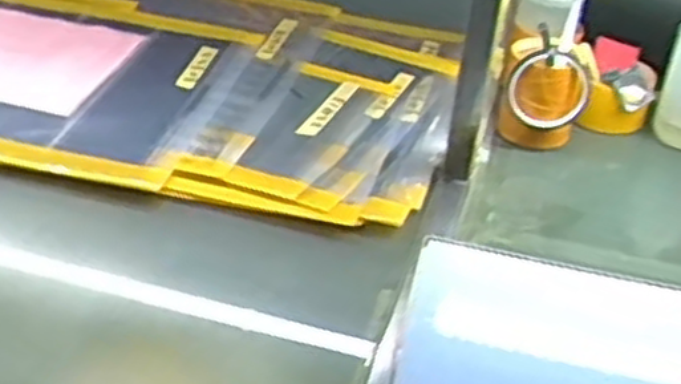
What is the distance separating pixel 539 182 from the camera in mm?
1104

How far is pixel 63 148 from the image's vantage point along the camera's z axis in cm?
102.3

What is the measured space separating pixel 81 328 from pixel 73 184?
209 mm

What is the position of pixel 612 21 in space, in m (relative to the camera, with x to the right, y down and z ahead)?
(0.329, -0.205, 1.178)

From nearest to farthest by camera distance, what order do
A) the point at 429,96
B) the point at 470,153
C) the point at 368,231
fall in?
the point at 368,231
the point at 470,153
the point at 429,96

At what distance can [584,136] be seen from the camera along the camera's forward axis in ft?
3.796

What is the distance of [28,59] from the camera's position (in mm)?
1241

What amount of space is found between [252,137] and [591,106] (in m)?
0.405

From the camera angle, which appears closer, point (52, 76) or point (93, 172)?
point (93, 172)

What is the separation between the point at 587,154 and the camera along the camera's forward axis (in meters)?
1.152

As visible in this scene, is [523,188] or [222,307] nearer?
[523,188]

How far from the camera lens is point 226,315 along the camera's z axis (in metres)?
1.239

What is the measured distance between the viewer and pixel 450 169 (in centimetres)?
105.8

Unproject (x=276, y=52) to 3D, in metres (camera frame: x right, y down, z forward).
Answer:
(-0.082, -0.180, 1.264)

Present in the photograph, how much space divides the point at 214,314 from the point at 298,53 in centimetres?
35.2

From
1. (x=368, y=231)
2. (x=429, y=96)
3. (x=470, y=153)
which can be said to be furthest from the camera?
(x=429, y=96)

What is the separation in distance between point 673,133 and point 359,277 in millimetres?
438

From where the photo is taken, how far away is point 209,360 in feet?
2.918

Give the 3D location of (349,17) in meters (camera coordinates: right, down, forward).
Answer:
(0.013, -0.244, 1.375)

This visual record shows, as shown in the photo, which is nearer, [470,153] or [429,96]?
[470,153]

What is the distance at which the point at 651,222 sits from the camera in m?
1.069

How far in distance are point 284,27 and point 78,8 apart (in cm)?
27.1

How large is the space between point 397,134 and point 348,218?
0.189 metres
